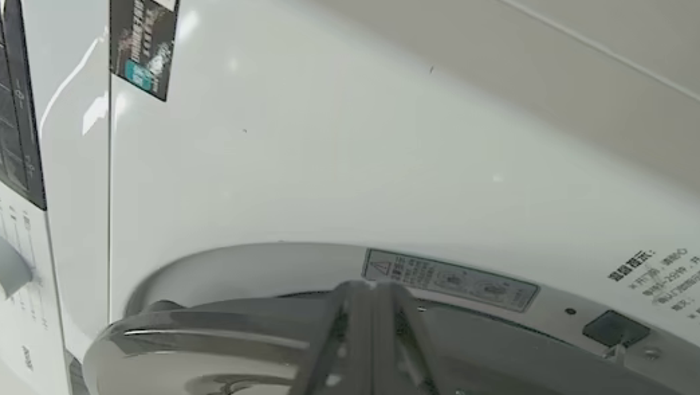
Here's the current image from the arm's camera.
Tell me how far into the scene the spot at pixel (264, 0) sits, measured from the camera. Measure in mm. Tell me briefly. From the viewpoint of this photo, the spot at pixel (264, 0) is 209 millimetres away.
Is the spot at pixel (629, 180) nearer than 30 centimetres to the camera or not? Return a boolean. True
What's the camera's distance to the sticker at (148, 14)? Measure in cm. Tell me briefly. The sticker at (148, 14) is at a depth of 23 centimetres.
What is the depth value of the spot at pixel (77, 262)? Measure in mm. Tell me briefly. Relative to the camera, the spot at pixel (77, 262) sits at a depth of 394 millimetres.
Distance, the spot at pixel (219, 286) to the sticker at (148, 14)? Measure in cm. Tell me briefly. distance from the spot at pixel (219, 286) to the sticker at (148, 14) is roughly 16 centimetres
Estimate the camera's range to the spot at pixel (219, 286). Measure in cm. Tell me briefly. The distance between the lens and the spot at pixel (219, 286) is 35 centimetres.
